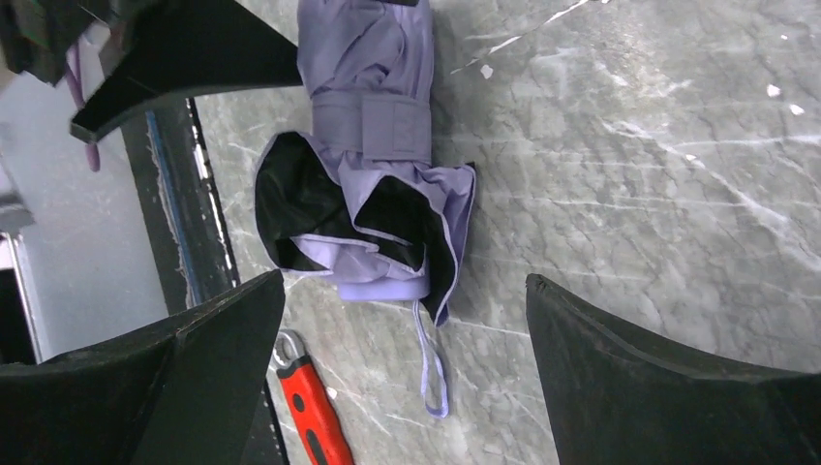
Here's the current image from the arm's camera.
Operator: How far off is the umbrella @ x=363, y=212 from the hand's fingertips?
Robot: 5.6 centimetres, roughly.
